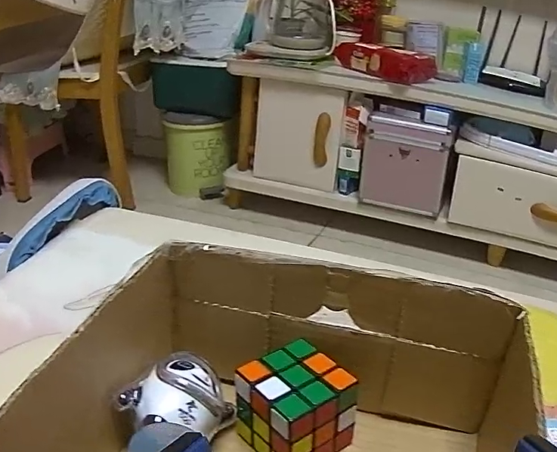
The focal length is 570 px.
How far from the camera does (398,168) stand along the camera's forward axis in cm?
122.2

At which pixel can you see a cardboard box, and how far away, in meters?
[186, 287], 0.318 meters

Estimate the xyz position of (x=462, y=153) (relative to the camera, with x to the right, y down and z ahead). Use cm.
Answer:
(38.5, -16.1, 116.7)

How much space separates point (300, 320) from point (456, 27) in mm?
1237

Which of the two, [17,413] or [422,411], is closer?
[17,413]

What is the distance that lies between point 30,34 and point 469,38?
1061 mm

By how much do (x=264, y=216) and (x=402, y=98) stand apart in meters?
0.456

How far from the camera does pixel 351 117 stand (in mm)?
1244

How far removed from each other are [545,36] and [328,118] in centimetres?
58.4

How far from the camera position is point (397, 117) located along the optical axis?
119.9 centimetres

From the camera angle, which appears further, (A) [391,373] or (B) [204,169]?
(B) [204,169]

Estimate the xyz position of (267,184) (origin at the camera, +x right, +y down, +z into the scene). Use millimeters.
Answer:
(-27, -100, 1372)

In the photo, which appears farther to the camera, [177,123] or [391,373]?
[177,123]

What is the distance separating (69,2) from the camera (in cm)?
117.9

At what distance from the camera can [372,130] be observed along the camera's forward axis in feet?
3.988

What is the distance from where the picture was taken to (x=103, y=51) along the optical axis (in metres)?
1.272

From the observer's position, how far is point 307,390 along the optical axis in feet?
0.859

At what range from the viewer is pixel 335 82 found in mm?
1215
